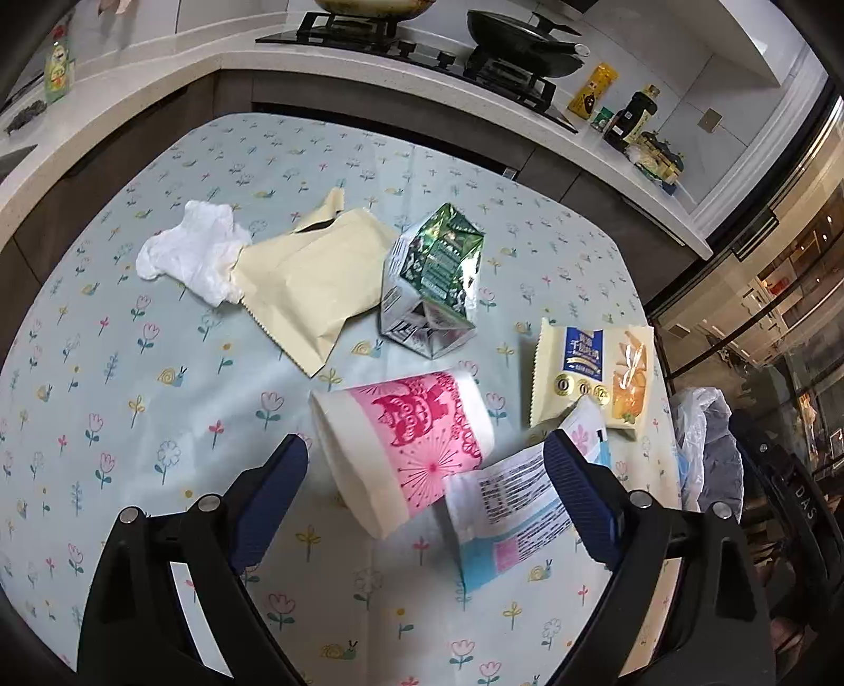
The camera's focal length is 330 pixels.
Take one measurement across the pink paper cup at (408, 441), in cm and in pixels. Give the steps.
Physical span ≈ 6.5 cm
Edges: (386, 381), (432, 503)
Span in pixels = √((432 - 386)² + (503 - 381)²) = 130 px
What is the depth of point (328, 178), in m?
0.303
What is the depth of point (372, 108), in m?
0.499
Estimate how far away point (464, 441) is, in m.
0.164
